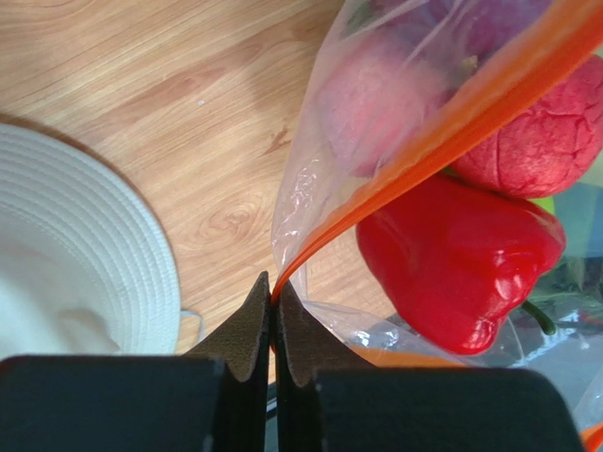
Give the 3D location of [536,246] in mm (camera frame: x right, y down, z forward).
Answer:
(93, 8, 166)

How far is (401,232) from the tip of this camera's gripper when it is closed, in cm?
8.0

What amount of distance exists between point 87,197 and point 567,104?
24.7 cm

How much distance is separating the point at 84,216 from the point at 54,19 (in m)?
0.111

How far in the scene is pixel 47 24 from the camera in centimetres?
21.8

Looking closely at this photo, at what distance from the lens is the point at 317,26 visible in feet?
0.877

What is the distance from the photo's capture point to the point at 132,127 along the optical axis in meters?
0.253

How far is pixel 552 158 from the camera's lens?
0.560 ft

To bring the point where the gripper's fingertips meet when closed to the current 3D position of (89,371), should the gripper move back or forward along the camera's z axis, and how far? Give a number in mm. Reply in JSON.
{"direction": "back", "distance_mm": 117}

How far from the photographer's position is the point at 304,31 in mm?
266

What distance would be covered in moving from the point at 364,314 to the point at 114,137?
250 mm

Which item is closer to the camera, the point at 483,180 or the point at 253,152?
the point at 483,180

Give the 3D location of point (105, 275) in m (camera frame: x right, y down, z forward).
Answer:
(-0.124, 0.031, 0.250)

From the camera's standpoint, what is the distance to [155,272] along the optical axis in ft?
0.926

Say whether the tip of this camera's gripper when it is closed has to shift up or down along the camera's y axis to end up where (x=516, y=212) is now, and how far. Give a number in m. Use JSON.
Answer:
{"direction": "up", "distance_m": 0.025}

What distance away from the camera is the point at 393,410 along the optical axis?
0.032 meters

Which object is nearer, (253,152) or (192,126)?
(192,126)

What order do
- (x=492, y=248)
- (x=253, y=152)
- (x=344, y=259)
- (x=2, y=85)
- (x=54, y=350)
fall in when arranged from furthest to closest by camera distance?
(x=344, y=259) > (x=253, y=152) > (x=2, y=85) > (x=54, y=350) > (x=492, y=248)

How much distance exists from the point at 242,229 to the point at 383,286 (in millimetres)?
130

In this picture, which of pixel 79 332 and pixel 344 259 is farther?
pixel 344 259

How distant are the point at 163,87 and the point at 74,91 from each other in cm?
5.2

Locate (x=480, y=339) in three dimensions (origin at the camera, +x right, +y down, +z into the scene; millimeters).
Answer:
(75, 48, 175)

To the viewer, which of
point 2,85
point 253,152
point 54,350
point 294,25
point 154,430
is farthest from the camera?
point 253,152

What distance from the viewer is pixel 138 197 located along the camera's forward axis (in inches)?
10.51

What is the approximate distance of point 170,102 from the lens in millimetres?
255

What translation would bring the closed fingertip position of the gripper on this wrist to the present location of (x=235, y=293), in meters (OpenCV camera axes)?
(-0.044, 0.035, 0.177)

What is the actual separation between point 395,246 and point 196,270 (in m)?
0.165
